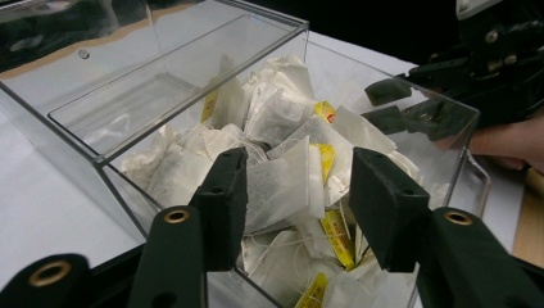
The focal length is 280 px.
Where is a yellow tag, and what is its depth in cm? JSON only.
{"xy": [332, 225], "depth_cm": 13.3}
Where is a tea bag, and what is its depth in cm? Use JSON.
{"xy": [184, 167], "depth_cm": 16.0}
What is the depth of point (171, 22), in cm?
26.6
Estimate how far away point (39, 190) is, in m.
0.22
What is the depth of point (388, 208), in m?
0.07
